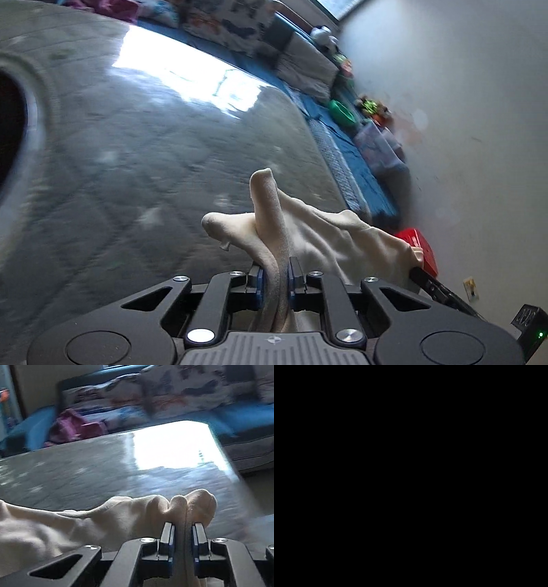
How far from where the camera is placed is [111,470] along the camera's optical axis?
1.569ft

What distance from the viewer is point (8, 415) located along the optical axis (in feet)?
11.682

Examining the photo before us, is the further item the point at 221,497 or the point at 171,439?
the point at 171,439

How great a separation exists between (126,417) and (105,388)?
12.92 inches

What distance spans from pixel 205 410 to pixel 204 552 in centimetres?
176.4

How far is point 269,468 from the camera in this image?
1.505 metres

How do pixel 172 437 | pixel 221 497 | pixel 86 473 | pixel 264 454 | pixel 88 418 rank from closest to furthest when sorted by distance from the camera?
1. pixel 221 497
2. pixel 86 473
3. pixel 172 437
4. pixel 264 454
5. pixel 88 418

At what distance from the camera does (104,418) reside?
167.5cm

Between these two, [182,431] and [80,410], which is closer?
[182,431]

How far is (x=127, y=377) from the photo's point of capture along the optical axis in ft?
5.905

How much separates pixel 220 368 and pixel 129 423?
0.804 meters

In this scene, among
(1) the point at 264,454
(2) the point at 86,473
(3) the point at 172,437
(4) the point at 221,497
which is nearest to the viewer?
(4) the point at 221,497

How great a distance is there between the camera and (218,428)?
1403 mm

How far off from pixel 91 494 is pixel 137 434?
24.5cm

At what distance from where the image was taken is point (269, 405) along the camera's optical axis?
1582 mm

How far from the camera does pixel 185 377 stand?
5.725ft

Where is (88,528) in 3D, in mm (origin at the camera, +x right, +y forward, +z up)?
(-40, 204, -42)

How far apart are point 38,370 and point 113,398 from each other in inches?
30.21

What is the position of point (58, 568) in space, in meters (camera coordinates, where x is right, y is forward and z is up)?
(-0.028, 0.082, -0.031)

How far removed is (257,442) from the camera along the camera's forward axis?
1.351m

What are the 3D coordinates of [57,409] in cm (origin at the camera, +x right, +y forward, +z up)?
(-62.4, 185.8, 49.7)

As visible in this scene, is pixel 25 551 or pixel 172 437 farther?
pixel 172 437

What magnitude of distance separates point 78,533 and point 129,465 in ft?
0.944
